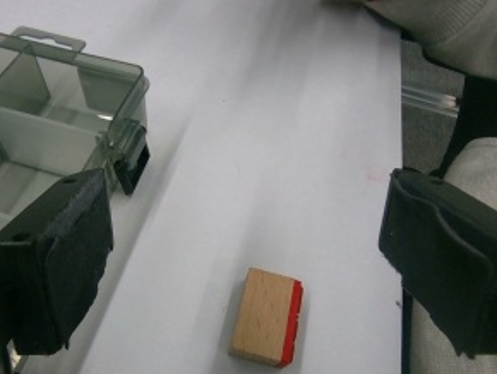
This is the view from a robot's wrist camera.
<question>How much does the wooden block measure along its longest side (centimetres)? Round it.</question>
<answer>4</answer>
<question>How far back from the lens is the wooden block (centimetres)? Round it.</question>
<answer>15</answer>
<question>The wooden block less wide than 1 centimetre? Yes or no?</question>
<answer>No.</answer>
